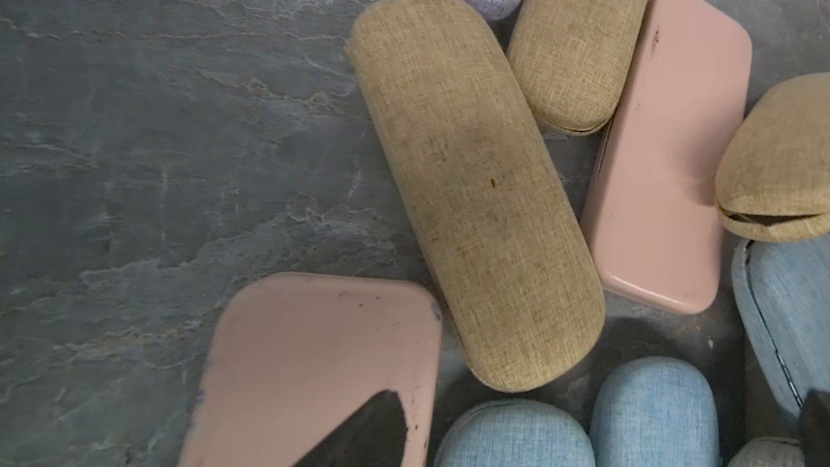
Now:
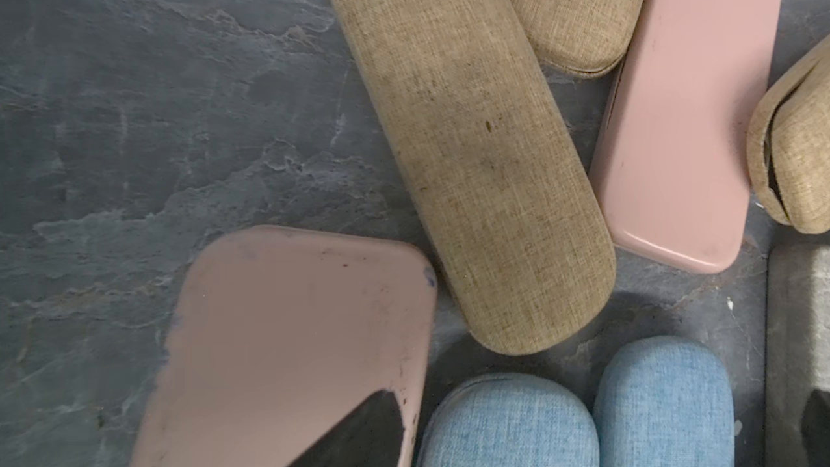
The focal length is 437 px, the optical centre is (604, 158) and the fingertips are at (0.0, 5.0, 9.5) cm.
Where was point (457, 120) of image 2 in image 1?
[466, 178]
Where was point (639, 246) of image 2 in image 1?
[626, 289]
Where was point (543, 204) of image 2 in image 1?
[540, 252]
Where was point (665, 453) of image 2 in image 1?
[657, 464]
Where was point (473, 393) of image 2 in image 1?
[479, 417]
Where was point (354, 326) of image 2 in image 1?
[371, 361]
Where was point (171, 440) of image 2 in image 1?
out of view
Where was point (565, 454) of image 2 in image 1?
out of view
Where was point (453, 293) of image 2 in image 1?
[458, 334]
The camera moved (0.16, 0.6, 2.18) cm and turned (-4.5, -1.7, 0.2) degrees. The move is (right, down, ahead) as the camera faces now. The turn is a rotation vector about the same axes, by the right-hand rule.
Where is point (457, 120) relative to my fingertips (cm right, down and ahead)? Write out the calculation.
In image 1: (466, 178)
Lens distortion: small, but non-square pixels can throw off triangulation
Depth by eye ~ 14.7 cm
Right of the camera = (x - centre x) * depth / focal length = (457 - 604) * 14.7 / 437 = -4.9 cm
Down from the camera = (y - centre y) * depth / focal length = (120 - 158) * 14.7 / 437 = -1.3 cm
From the fingertips = (right, down, depth) - fingertips = (-4.9, -1.3, 14.7) - (0.0, 5.0, 9.5) = (-4.9, -6.3, 5.2) cm
Would the fingertips close on that exact spot? no
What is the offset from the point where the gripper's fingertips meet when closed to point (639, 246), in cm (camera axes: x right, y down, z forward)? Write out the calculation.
In image 1: (626, 289)
Lens distortion: small
Corrected for the turn = (626, 289) rotated by (4.5, 1.7, -0.2) degrees = (639, 252)
Parallax in y = 252 - 246 = 6 px, too small to triangulate
Depth by eye ~ 17.6 cm
Right of the camera ~ 1.4 cm
Down from the camera ~ 3.3 cm
From the fingertips = (right, down, depth) - fingertips = (1.4, 3.3, 17.6) - (0.0, 5.0, 9.5) = (1.4, -1.7, 8.1) cm
Would the fingertips close on that exact spot? no
